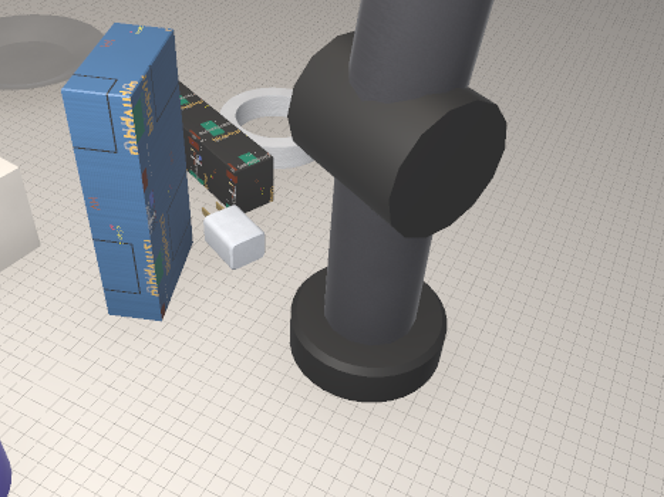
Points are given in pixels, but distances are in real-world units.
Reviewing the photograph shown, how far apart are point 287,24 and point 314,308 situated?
510mm

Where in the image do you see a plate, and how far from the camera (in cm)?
(16, 51), 78.3 cm

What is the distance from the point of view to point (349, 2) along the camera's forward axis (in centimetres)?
94.5

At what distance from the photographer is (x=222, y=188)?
604mm

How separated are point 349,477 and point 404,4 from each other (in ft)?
0.889

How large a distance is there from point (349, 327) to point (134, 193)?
156mm

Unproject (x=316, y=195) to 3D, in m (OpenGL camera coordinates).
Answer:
(-0.014, 0.047, -0.634)

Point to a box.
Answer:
[132, 166]

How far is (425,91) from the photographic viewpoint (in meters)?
0.345

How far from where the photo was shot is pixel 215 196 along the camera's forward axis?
2.040 feet

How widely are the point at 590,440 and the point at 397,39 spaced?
0.290 m

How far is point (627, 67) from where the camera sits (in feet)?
2.808

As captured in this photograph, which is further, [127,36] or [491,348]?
[491,348]

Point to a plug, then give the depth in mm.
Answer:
(233, 236), 545 mm

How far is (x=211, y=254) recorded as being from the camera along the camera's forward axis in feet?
1.867

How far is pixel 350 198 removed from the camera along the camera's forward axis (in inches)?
15.58

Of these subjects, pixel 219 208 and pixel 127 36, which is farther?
pixel 219 208

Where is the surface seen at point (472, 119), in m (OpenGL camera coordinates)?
(0.069, 0.063, -0.352)

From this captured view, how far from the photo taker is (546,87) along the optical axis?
80.7cm

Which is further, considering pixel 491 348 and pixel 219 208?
pixel 219 208
